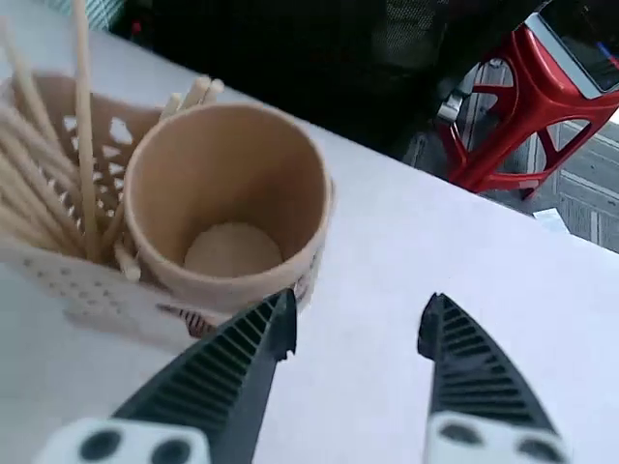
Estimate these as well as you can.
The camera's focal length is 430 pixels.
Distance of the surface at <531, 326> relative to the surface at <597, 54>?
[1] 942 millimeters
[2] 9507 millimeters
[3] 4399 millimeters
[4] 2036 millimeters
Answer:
[1]
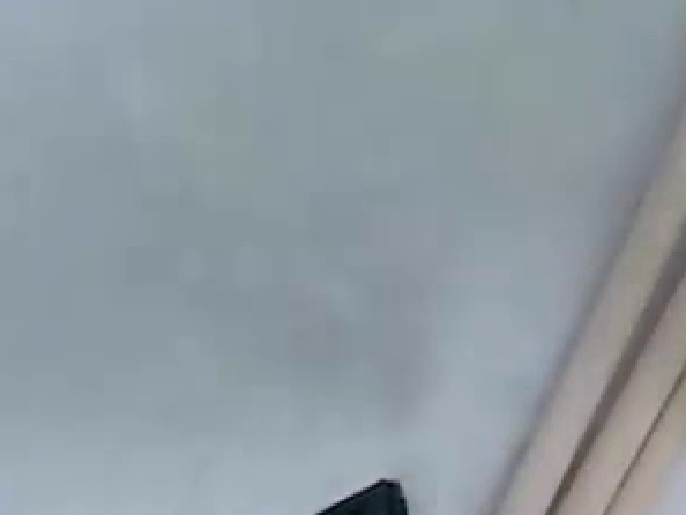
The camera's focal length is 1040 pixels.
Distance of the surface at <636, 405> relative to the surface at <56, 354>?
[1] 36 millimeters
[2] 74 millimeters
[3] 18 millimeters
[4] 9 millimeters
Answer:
[2]
